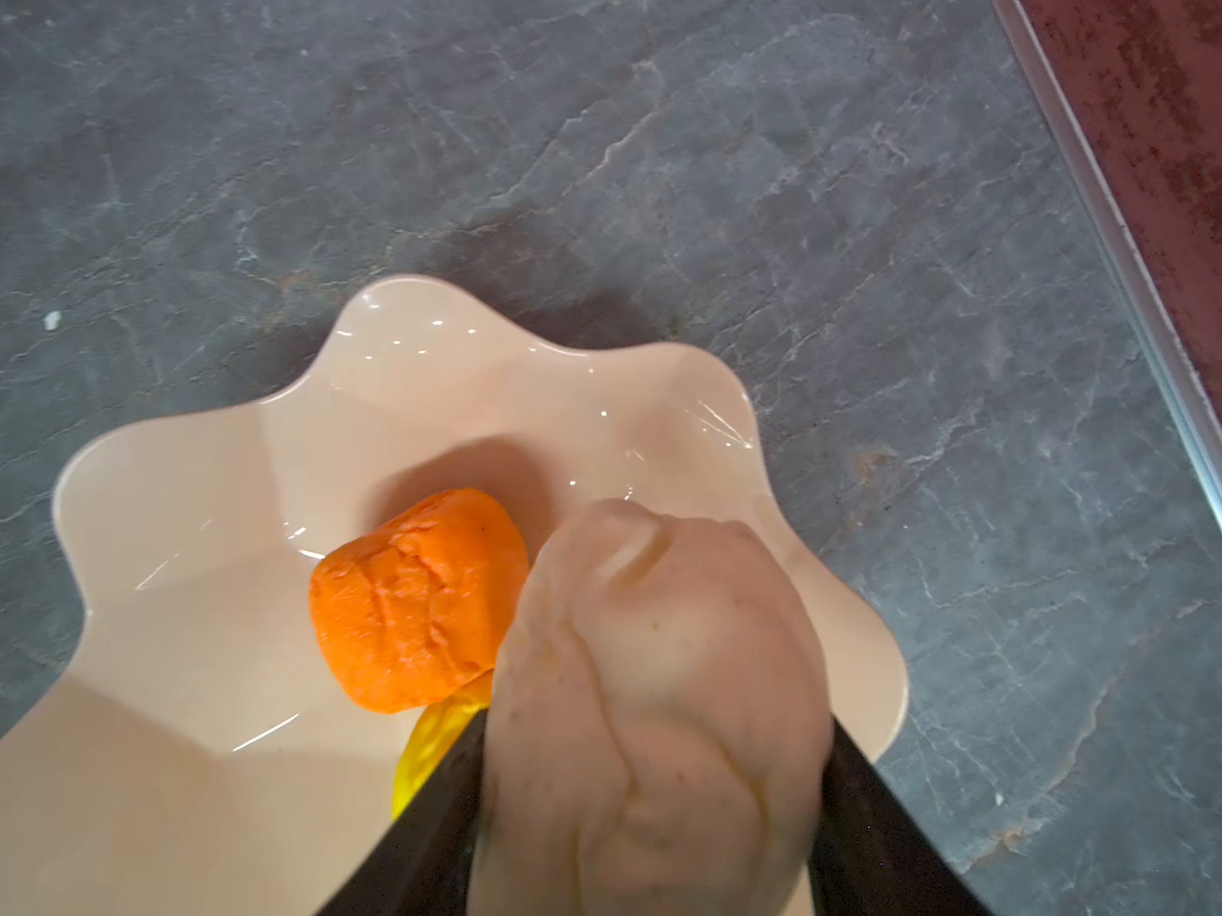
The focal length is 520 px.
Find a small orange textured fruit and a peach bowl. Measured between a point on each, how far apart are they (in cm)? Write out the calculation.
Small orange textured fruit: pixel (412, 598), depth ~ 14.4 cm
Peach bowl: pixel (187, 786), depth ~ 16.3 cm
Gap in the image plane ~ 10.0 cm
Depth gap = 16.3 - 14.4 = 1.9 cm
Total distance = sqrt(gap in the image plane**2 + depth gap**2) = sqrt(10.0**2 + 1.9**2) = 10.2 cm
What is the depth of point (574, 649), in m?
0.078
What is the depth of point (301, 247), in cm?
22.2
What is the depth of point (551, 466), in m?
0.189
